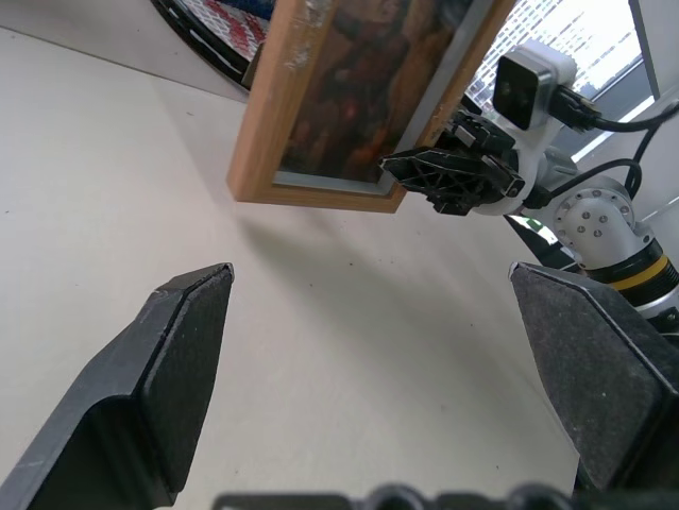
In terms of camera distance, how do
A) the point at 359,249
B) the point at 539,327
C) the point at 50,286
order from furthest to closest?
the point at 359,249
the point at 50,286
the point at 539,327

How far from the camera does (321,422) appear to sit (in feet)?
0.715

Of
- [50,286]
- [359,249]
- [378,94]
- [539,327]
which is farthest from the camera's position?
[359,249]

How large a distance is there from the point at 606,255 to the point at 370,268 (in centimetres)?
18.3

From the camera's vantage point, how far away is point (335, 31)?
20.6cm

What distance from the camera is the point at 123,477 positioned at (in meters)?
0.062

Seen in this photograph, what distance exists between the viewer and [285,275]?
277 millimetres

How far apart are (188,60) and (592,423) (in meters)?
0.414

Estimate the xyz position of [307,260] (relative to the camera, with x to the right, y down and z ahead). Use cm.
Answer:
(-2.3, 0.4, 30.3)

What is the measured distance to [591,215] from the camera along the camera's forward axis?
313 millimetres

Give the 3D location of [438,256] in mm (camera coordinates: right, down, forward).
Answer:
(107, 2, 455)

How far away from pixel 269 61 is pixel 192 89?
174mm

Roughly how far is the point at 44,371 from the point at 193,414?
0.369 ft

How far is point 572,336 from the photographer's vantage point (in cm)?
7.8

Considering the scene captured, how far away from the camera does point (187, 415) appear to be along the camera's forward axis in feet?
0.243

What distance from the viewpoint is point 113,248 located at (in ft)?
0.678

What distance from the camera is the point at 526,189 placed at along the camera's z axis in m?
0.298

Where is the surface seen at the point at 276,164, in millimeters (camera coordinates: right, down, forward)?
(-36, -52, 239)

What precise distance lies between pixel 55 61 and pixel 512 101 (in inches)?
11.69

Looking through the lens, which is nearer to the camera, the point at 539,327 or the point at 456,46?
the point at 539,327

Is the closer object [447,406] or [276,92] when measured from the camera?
[276,92]

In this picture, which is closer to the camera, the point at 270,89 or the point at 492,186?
the point at 270,89

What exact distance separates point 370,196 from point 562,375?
0.725 ft
